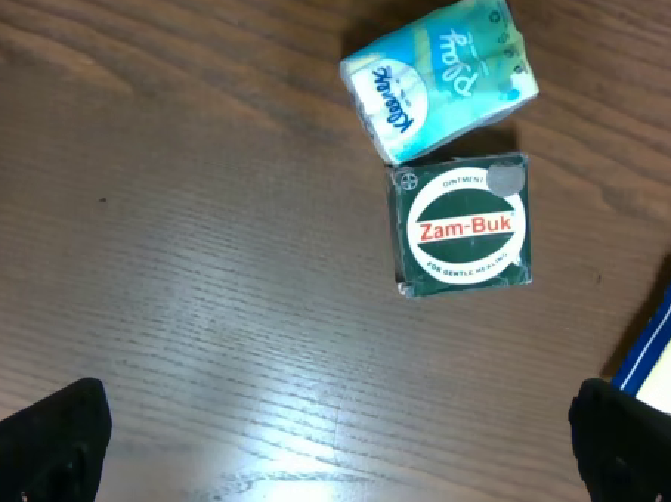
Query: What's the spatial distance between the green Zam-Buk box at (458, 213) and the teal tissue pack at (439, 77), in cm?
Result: It's about 6.2cm.
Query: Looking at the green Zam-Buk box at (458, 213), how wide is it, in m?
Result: It's about 0.064m across.
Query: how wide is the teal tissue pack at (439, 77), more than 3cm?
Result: Yep
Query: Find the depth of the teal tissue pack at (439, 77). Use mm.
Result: It's 202mm away.
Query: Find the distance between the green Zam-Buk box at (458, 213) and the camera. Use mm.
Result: The green Zam-Buk box at (458, 213) sits about 223mm away.
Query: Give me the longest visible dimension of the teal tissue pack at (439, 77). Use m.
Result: I'd put the teal tissue pack at (439, 77) at 0.076m.
